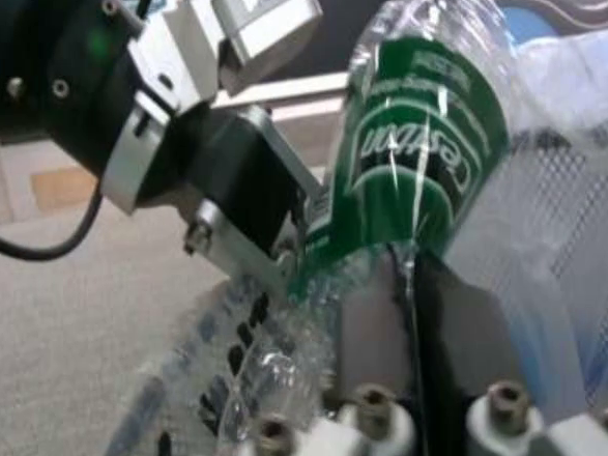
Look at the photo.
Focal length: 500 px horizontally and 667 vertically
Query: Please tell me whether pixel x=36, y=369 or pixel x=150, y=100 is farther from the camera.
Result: pixel x=36, y=369
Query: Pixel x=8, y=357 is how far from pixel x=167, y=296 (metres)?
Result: 0.39
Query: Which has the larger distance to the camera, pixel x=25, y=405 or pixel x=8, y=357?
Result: pixel x=8, y=357
